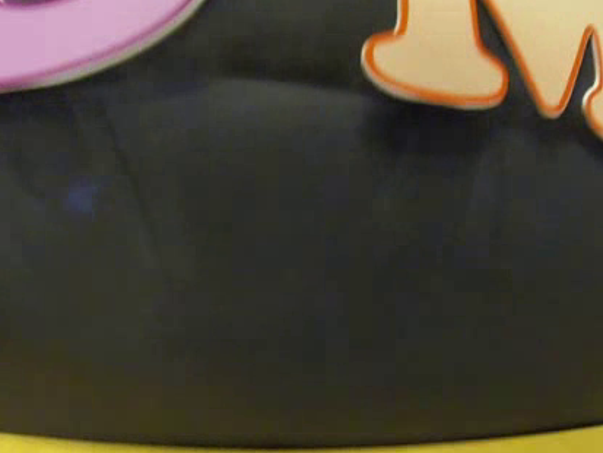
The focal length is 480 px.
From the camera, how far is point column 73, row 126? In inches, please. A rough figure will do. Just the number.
11
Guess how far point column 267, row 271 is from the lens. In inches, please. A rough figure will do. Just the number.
12
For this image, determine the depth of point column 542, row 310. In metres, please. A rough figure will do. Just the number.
0.33
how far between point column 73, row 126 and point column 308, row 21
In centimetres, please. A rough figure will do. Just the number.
17
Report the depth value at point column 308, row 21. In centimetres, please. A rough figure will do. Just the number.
28
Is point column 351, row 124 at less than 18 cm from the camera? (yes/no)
No
